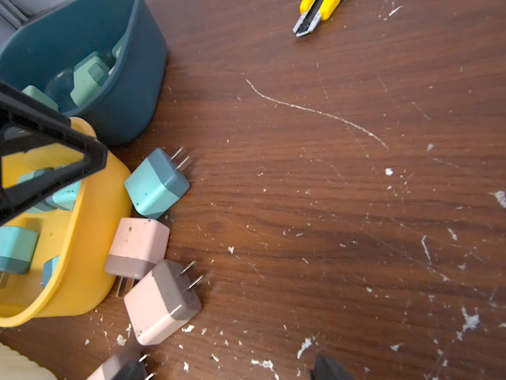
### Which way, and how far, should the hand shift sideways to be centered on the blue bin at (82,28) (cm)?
Maybe 17.8 cm left.

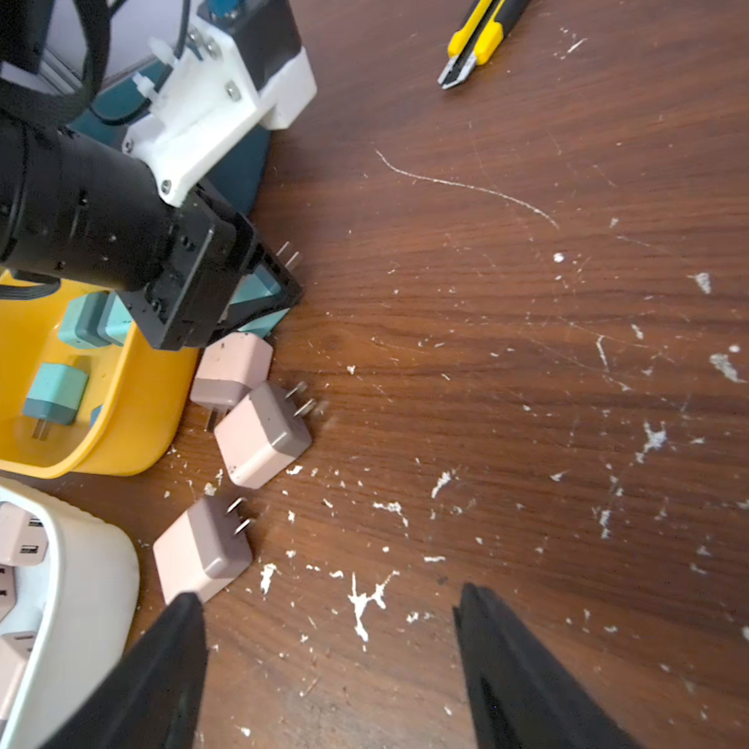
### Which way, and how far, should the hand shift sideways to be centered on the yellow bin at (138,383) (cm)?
Maybe 11.8 cm left.

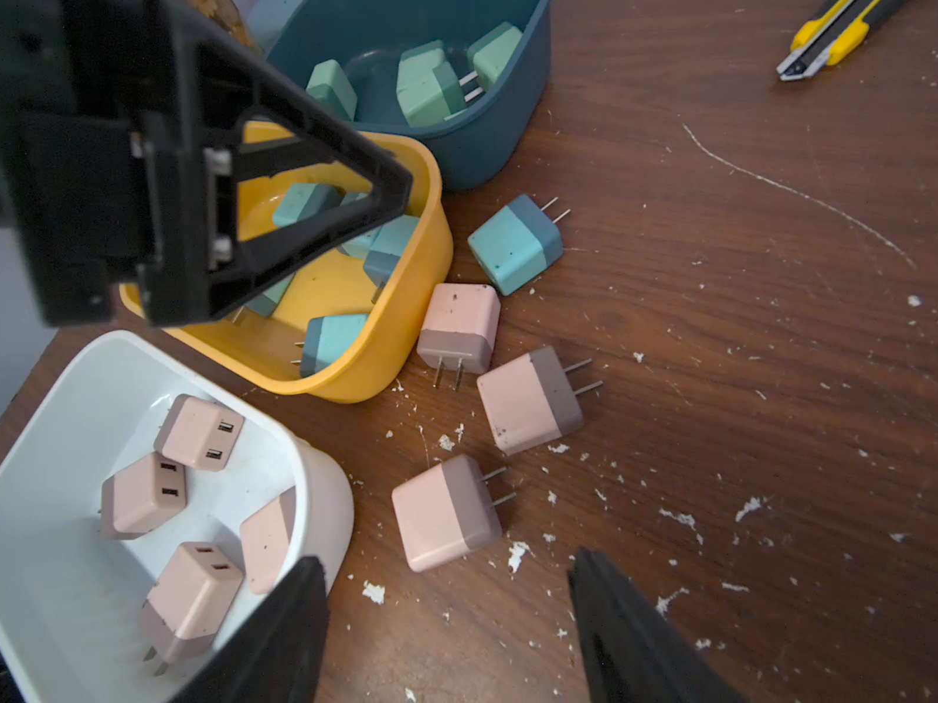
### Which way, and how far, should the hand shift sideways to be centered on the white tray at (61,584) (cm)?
Maybe 24.7 cm left.

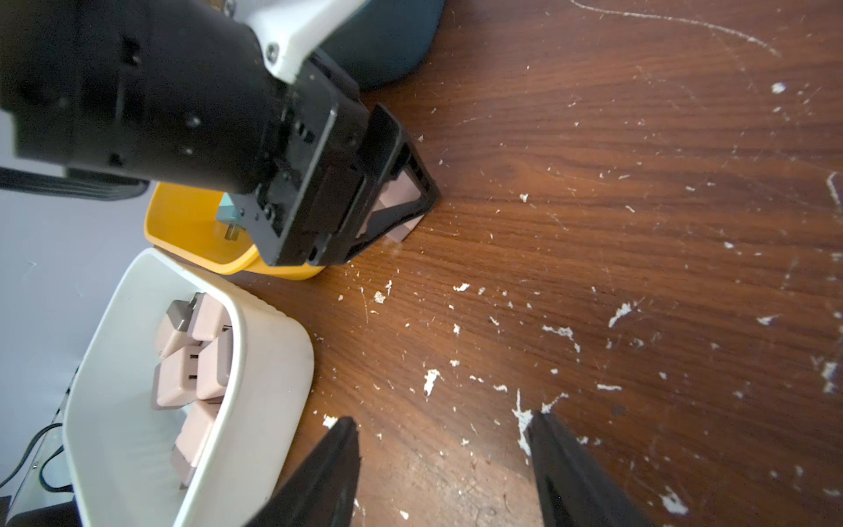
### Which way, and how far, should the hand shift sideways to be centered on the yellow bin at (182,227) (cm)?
Maybe 28.0 cm left.

